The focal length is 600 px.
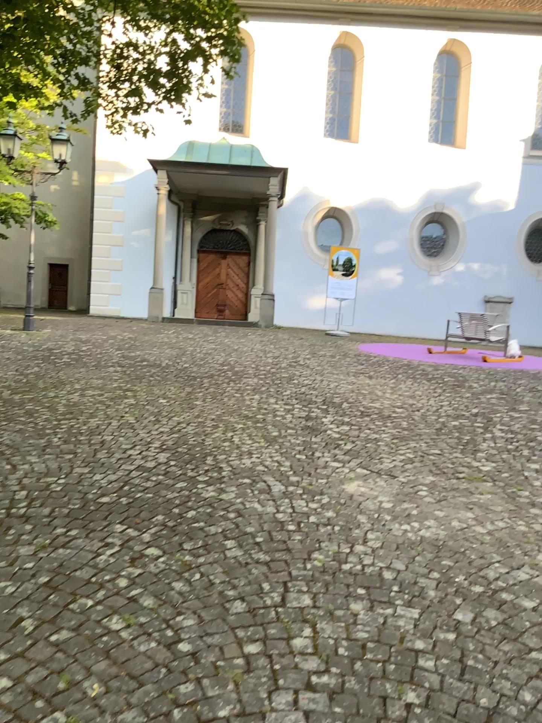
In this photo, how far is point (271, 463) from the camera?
4348 mm

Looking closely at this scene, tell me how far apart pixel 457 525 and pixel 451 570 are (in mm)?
600

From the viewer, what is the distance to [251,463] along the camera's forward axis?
430 cm

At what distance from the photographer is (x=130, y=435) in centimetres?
475

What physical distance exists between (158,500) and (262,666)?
5.23ft

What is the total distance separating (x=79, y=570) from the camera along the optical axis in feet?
8.53

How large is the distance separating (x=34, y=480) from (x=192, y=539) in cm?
127

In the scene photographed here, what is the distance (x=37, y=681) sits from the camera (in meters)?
1.89

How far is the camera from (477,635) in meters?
2.25

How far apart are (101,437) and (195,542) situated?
76.5 inches

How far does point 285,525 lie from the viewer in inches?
127

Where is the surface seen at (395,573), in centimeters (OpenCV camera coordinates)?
(57, 100, 274)

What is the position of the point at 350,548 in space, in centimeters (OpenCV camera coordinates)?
(40, 97, 299)

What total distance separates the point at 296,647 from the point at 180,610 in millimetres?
487

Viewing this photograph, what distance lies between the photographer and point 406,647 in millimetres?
2166

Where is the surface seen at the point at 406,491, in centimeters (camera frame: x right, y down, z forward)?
(89, 90, 392)

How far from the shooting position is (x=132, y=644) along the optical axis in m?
2.10
